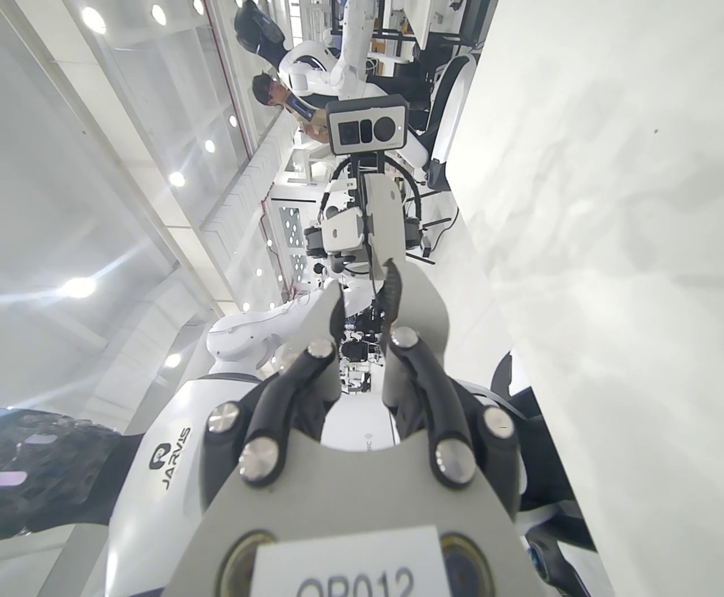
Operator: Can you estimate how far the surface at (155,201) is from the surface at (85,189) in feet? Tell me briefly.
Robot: I'd say 1.7ft.
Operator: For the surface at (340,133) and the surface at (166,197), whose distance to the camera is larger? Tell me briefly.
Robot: the surface at (166,197)
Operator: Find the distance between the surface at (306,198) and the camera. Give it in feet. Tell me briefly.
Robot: Looks like 15.5ft.
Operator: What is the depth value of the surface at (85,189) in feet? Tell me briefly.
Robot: Roughly 7.9ft.
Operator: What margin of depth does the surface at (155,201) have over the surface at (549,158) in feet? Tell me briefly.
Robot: by 8.6ft
